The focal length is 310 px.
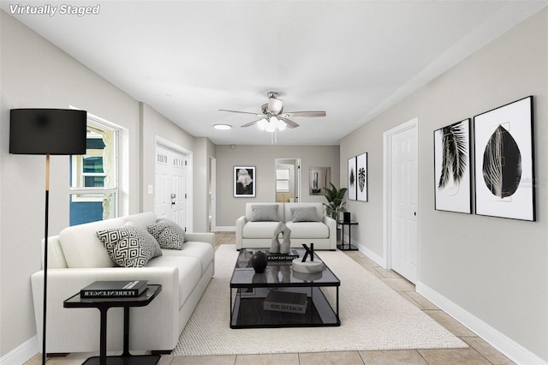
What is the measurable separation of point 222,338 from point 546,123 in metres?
2.69

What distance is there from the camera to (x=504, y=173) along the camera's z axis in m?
2.26

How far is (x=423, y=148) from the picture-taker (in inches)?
139

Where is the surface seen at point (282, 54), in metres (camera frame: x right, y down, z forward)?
(0.07, -1.10, 2.69)

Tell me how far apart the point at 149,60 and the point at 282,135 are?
14.3ft

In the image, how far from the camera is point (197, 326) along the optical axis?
270 cm

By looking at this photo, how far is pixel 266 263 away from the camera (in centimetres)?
299

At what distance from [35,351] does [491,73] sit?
13.1 ft

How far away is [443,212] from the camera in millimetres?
3096

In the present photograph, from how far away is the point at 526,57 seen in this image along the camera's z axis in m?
2.11

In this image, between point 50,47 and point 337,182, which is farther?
point 337,182

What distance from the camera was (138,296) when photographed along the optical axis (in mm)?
1887

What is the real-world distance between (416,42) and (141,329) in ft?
9.72

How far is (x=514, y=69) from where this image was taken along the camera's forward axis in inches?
87.0

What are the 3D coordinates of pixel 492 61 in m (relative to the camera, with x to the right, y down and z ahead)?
(1.69, -0.93, 2.43)

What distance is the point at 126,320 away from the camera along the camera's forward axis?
214 centimetres

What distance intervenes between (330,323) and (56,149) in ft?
7.93

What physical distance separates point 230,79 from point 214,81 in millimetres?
207

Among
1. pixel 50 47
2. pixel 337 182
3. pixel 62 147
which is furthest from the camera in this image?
pixel 337 182

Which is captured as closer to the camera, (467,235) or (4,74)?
(4,74)

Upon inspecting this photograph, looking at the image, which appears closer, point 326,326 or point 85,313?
point 85,313

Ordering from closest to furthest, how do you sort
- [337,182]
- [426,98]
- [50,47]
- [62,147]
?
[62,147]
[50,47]
[426,98]
[337,182]

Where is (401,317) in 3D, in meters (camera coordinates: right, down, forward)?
(1.16, 1.23, 2.86)
